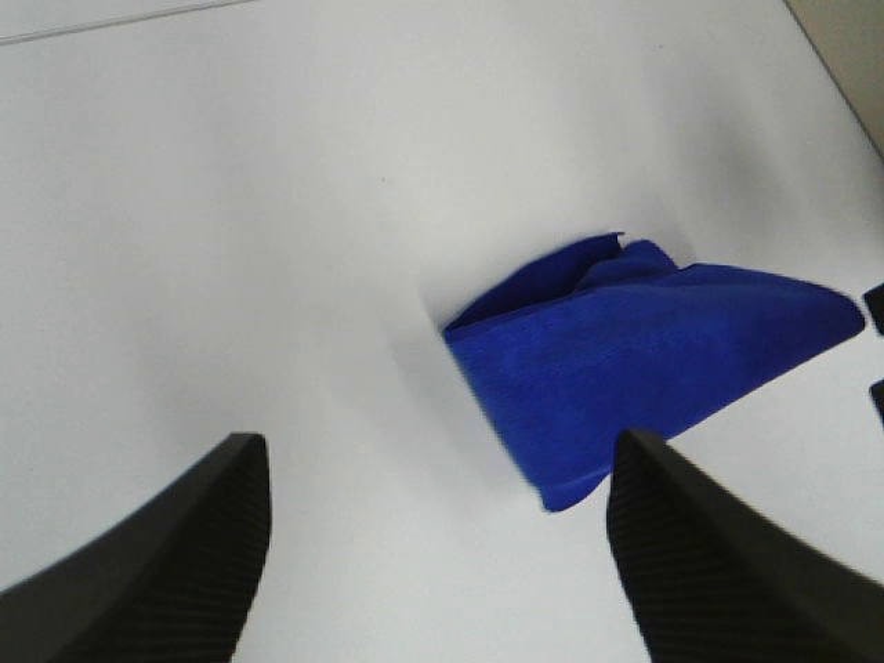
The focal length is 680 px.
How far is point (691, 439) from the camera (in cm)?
44.4
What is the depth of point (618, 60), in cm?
47.5
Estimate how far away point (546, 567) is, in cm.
40.2
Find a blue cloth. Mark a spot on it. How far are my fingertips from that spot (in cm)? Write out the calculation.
Where the fingertips would meet: at (439, 480), depth ≈ 12.1 cm
Blue cloth: at (602, 339), depth ≈ 37.8 cm
Forward = object depth - fingertip depth = 37.8 - 12.1 = 25.7 cm
Right of the fingertips ≈ 9.1 cm
Down from the fingertips ≈ -1.1 cm
Total distance = sqrt(forward^2 + right^2 + down^2) = sqrt(25.7^2 + 9.1^2 + (-1.1)^2) = 27.3 cm
